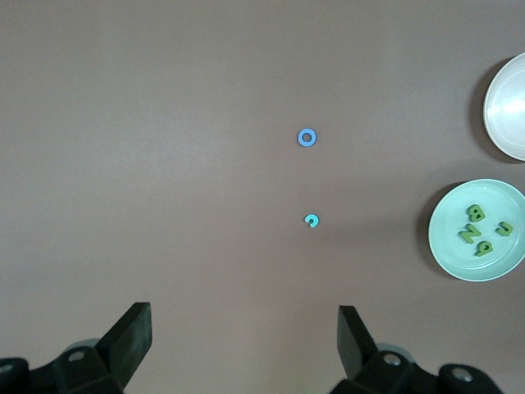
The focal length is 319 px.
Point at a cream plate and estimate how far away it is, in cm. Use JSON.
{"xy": [507, 106], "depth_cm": 58.5}
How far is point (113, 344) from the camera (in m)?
0.114
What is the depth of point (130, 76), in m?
0.596
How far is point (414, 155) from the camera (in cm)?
60.6
